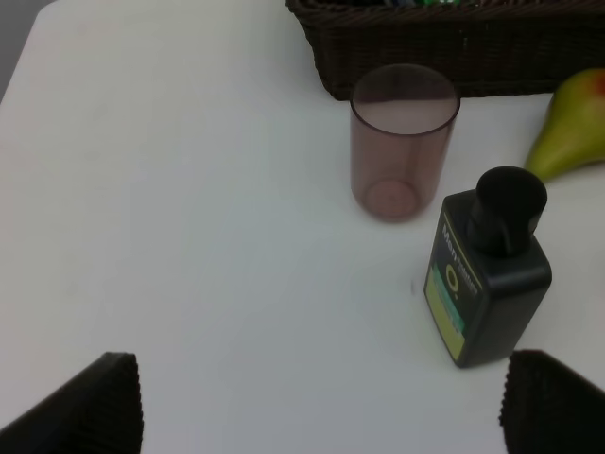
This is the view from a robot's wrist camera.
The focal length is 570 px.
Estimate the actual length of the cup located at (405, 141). Around 10.5 centimetres.
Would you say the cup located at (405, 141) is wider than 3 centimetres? Yes.
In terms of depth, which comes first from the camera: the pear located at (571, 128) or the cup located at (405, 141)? The cup.
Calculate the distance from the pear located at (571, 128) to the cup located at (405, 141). Around 14.1 centimetres.
